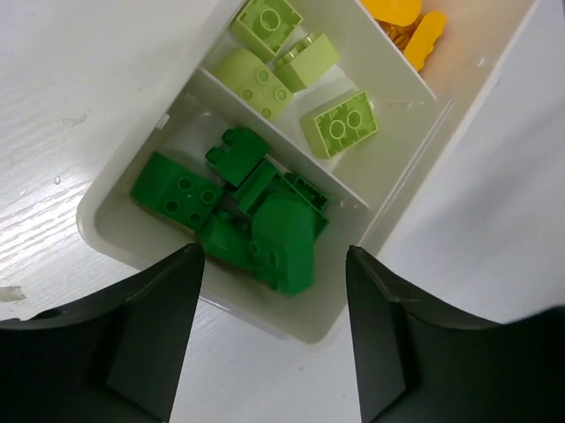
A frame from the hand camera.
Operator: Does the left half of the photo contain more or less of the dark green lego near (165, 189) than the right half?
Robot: more
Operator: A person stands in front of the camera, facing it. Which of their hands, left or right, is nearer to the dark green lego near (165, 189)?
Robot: right
